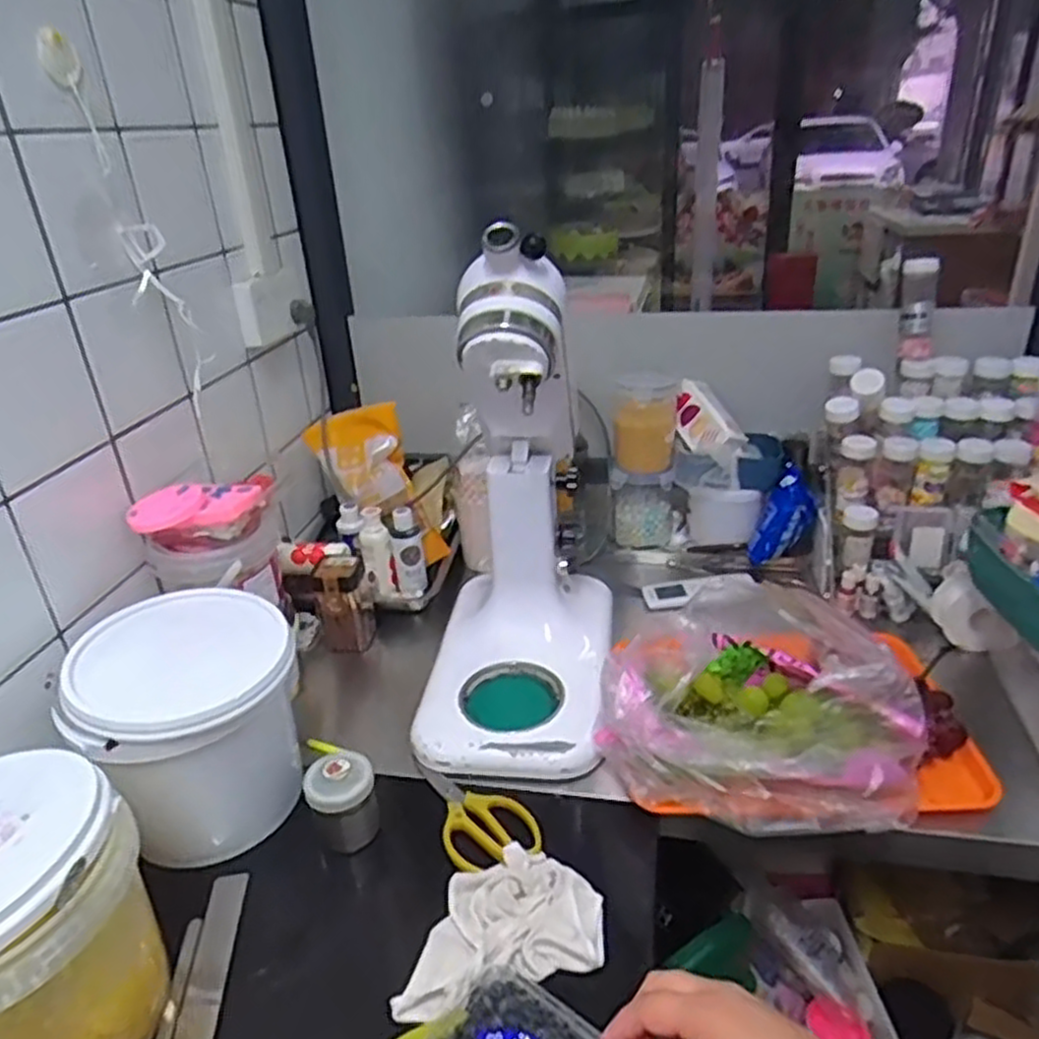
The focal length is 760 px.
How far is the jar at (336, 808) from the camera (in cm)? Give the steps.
Edge pixels: (342, 749), (342, 854)
True span: about 10.7 cm
Apparent span = 854 - 749 = 105 px
Depth = focal length * true span / apparent span = 760 * 10.7 / 105 = 77.4 cm
